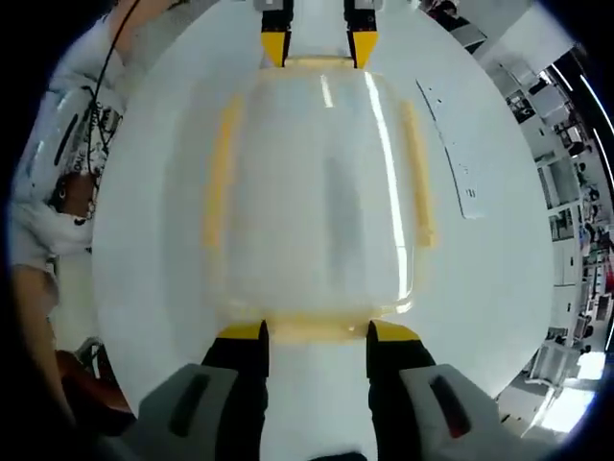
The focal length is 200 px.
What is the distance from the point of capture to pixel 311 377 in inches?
7.11

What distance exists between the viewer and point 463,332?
0.22m

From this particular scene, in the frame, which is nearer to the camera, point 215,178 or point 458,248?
point 215,178

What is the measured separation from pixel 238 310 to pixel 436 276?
0.763ft

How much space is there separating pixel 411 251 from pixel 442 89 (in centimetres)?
37.8

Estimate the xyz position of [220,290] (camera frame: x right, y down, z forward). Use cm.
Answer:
(-9.7, 5.6, 18.1)

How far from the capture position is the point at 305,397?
0.17 m

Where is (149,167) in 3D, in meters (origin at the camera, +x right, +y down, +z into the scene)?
(-0.217, -0.086, 0.184)

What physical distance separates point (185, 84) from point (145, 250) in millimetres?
266

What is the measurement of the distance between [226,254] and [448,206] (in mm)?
282

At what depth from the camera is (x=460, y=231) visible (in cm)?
23.5

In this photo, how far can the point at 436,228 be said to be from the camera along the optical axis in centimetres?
22.8

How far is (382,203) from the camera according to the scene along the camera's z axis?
22.1 centimetres

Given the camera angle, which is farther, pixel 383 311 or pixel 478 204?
pixel 478 204

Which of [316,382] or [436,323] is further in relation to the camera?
[436,323]

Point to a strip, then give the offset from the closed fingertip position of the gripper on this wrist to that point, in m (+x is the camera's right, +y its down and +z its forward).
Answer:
(451, 154), offset (0.205, -0.184, 0.127)

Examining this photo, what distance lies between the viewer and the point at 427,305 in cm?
21.2

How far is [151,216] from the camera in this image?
17.8 cm
